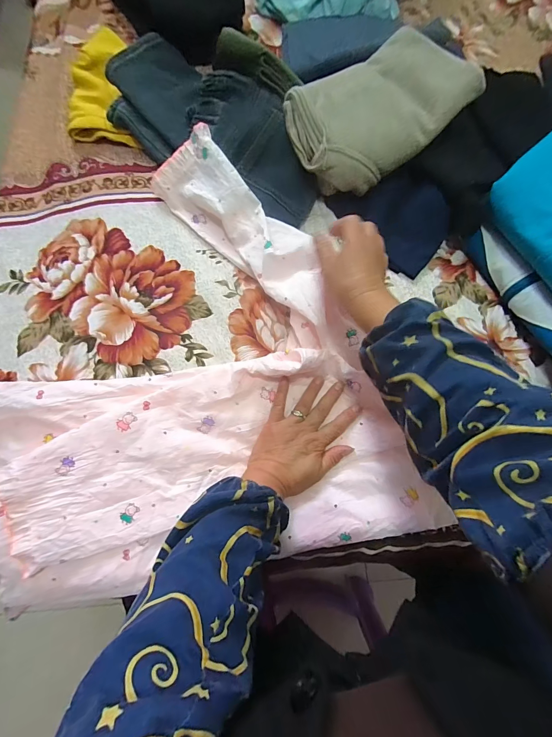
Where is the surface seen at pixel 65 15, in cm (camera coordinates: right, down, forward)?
(-38.2, -64.1, 60.2)

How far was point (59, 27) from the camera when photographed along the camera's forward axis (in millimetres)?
608

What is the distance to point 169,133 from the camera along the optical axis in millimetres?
501

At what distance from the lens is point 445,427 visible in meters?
0.270

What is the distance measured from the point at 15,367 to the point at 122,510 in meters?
0.245

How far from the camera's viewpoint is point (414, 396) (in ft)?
0.950

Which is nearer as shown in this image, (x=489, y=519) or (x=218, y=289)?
(x=489, y=519)

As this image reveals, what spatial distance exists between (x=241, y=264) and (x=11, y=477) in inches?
15.31

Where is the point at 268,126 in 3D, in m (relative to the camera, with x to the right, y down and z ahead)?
(-0.011, -0.365, 0.498)

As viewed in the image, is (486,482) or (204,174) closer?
(486,482)

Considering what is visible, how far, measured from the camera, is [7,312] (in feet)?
1.530

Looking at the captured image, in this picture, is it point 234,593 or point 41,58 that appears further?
point 41,58

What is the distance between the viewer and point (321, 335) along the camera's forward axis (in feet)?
1.390

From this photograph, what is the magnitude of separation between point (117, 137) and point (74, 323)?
1.039ft

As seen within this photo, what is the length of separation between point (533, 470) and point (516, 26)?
2.975 ft

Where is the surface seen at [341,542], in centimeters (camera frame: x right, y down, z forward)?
(7.8, 20.5, 39.1)

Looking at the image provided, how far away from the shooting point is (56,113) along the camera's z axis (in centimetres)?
54.2

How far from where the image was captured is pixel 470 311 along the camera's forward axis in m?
0.483

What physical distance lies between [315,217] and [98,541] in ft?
1.750

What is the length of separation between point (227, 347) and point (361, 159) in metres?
0.332

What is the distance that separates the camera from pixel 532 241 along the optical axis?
436 millimetres

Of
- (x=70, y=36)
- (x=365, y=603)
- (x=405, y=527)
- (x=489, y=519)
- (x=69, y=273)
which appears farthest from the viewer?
(x=365, y=603)

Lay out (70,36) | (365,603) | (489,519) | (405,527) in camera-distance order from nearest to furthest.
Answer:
(489,519)
(405,527)
(70,36)
(365,603)
